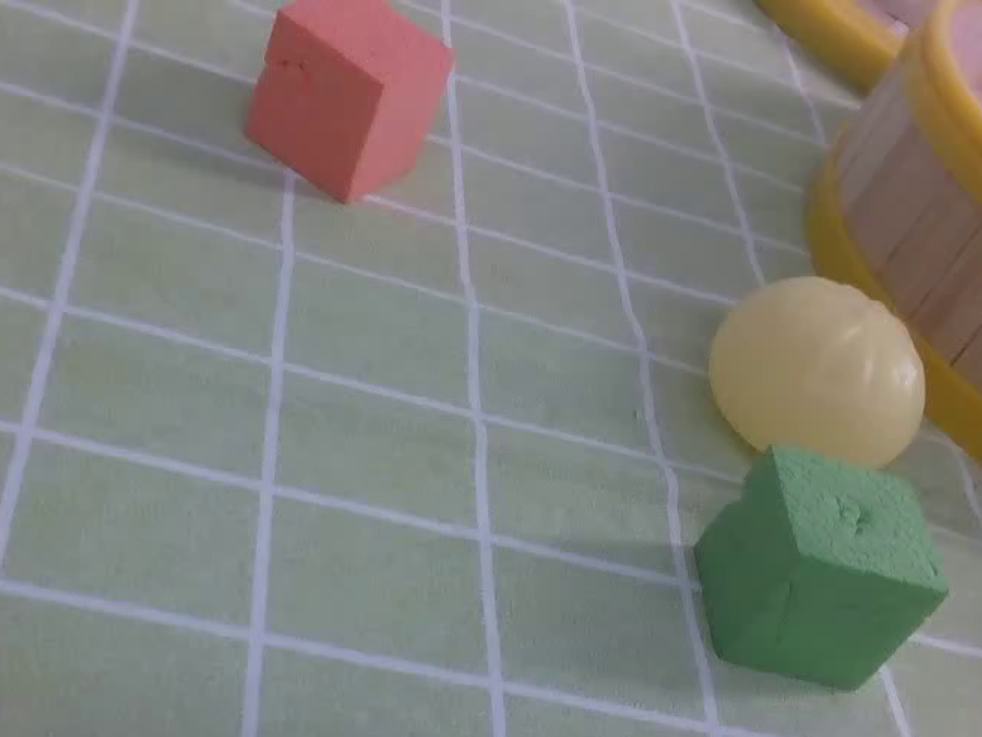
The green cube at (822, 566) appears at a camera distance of 26 cm.
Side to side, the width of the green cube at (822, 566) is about 5 cm.
